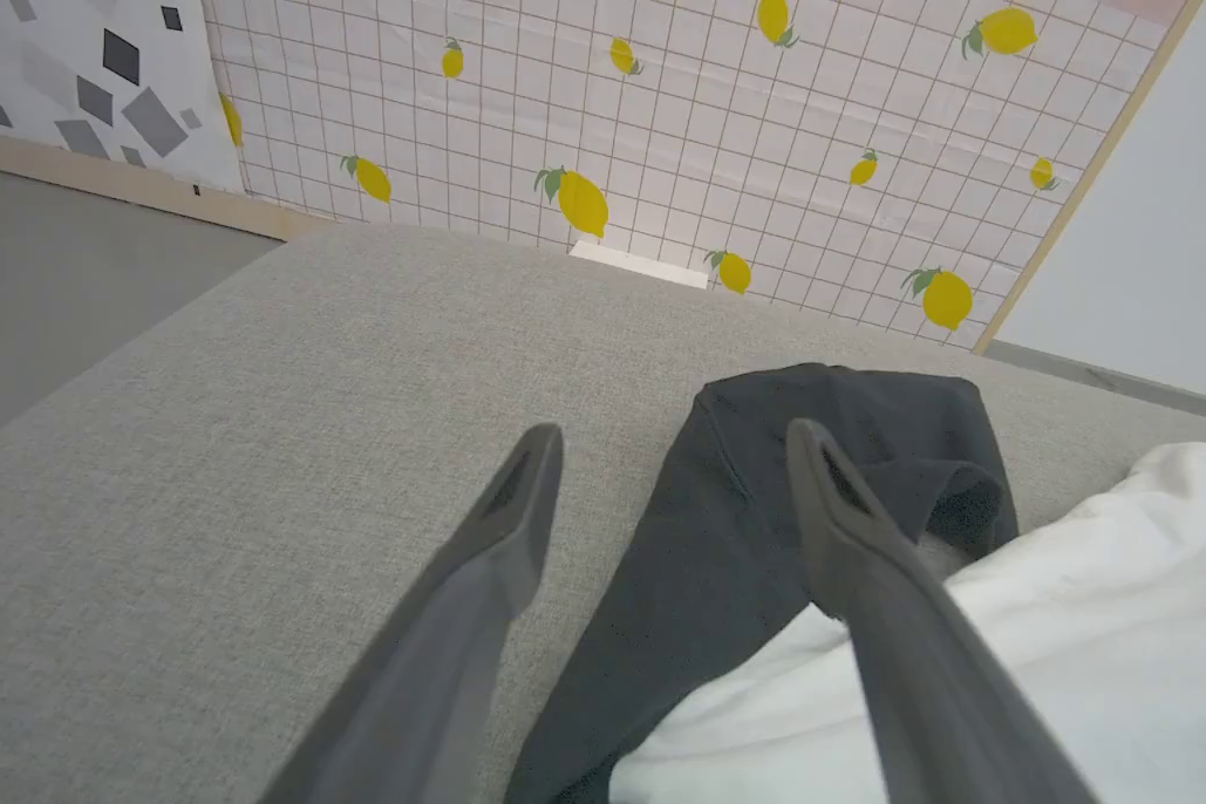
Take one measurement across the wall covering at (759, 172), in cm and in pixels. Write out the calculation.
Actual size ~ 129.0 cm
Endpoints: (244, 172), (1082, 172)
Size in pixels = 1082 - 244 = 838 px
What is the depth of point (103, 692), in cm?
16.1
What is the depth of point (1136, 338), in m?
1.097
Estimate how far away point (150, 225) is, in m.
1.017
